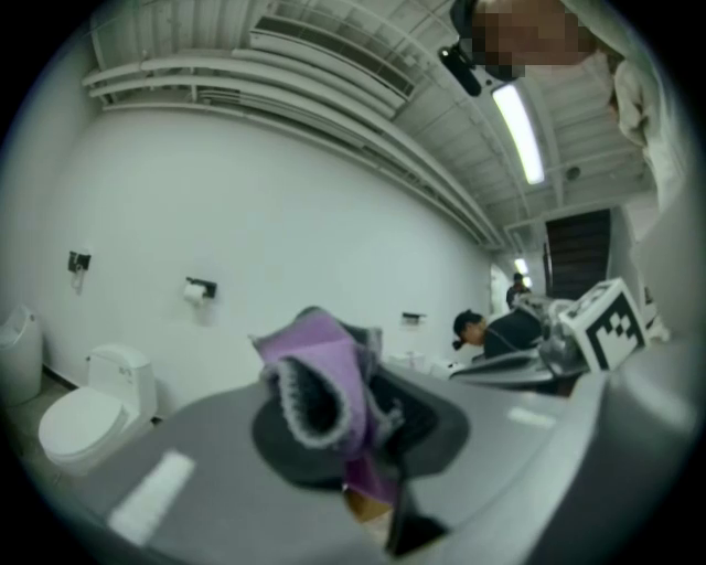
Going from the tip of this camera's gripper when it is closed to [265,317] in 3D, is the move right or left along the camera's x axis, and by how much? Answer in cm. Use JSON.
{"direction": "left", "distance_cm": 58.5}

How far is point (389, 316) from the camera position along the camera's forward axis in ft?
4.958

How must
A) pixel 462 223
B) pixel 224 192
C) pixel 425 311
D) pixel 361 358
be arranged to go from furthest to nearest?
pixel 462 223 → pixel 425 311 → pixel 224 192 → pixel 361 358

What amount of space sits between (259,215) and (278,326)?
76.8cm

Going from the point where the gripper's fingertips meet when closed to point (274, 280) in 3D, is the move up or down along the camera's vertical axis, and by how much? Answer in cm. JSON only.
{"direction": "up", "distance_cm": 6.2}

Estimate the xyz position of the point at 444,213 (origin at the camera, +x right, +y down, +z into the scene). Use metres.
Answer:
(1.360, -1.040, 2.229)

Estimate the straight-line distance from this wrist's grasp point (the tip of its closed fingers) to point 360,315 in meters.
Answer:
1.260

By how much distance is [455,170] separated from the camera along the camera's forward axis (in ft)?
5.652

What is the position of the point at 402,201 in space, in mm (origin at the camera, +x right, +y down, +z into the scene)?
(550, -927, 1753)

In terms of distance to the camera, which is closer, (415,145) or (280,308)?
(280,308)

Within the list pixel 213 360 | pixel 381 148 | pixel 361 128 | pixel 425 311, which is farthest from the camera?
pixel 425 311

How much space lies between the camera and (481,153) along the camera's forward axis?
1.355 m

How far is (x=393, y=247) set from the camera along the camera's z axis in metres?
1.604

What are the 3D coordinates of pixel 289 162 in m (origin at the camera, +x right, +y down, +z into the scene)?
(-0.527, -0.978, 1.136)

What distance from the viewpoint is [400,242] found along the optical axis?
166.8 cm

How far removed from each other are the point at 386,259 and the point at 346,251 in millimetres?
423

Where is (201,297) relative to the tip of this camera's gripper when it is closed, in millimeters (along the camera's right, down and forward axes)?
(-859, 32, 621)

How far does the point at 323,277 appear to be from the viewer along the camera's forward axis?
48.10 inches

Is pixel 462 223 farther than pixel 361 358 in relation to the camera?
Yes

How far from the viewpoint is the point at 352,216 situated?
1.394 metres

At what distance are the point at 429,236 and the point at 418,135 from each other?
1207mm

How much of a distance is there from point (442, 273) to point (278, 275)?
1.941 m

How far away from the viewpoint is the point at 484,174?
1.613 m

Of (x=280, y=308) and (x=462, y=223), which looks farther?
(x=462, y=223)

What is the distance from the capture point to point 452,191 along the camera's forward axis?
69.06 inches

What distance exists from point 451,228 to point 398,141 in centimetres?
155.6

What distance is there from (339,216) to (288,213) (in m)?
0.416
